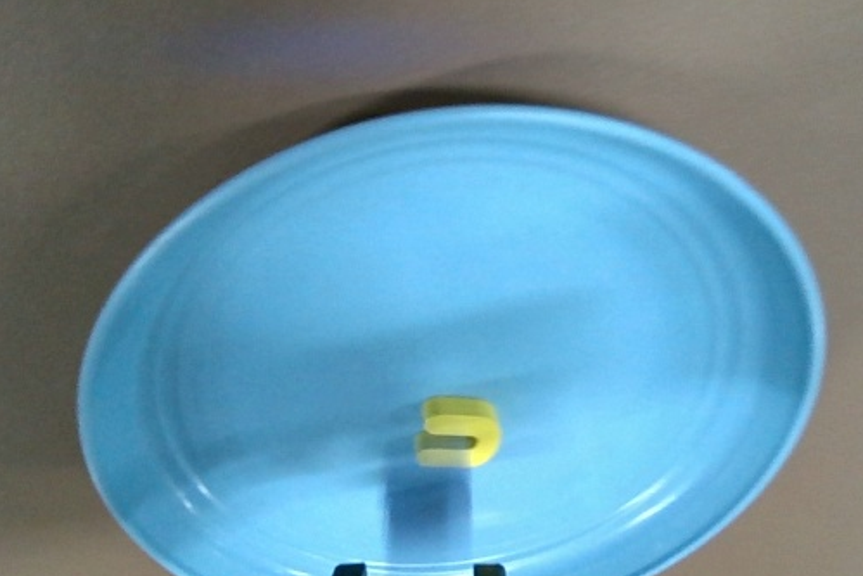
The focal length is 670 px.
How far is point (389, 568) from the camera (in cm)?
24.3
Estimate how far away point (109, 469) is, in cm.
17.3
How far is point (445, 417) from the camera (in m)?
0.195
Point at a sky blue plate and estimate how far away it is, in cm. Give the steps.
Pixel: (557, 265)
Opposite edges: (81, 438), (819, 302)
Apparent span = sqrt((819 - 81)^2 + (438 - 302)^2) = 750 px
Actual span ≈ 18.3 cm
Distance = focal length * actual span / apparent span = 670 * 18.3 / 750 = 16.3 cm
